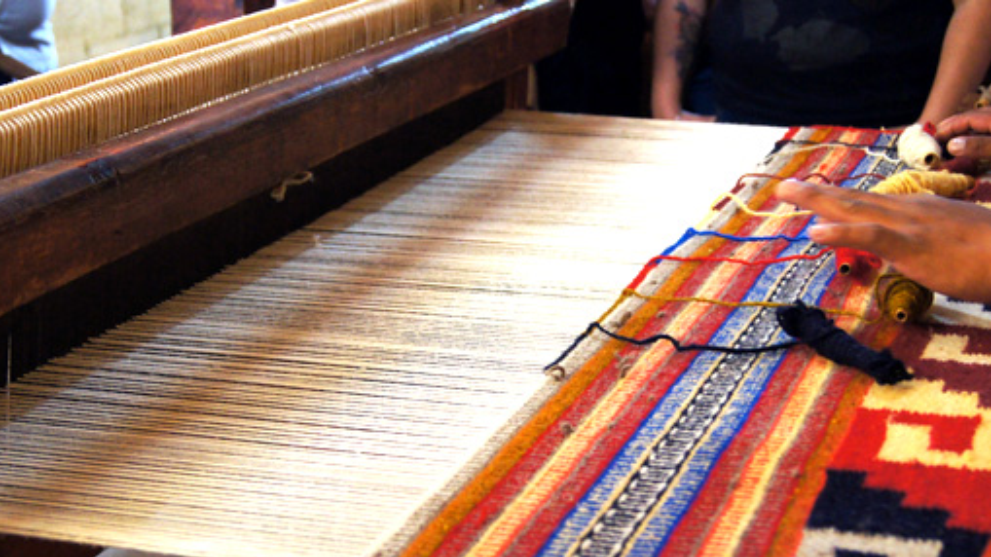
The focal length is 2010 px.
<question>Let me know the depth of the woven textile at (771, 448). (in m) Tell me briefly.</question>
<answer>In this image, the depth of the woven textile at (771, 448) is roughly 1.3 metres.</answer>
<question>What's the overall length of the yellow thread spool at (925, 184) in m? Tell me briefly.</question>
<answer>The span of the yellow thread spool at (925, 184) along its longest direction is 0.1 metres.</answer>
